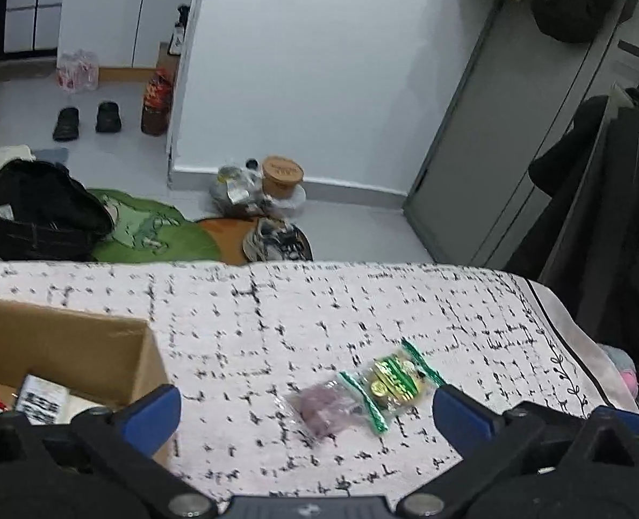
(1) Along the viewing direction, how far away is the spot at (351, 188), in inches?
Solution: 60 inches
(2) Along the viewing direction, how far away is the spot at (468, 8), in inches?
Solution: 44 inches
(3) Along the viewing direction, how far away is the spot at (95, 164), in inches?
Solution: 51 inches
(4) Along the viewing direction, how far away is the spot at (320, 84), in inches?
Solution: 48 inches
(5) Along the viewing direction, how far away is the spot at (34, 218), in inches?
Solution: 30 inches
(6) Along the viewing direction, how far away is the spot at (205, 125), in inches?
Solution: 48 inches
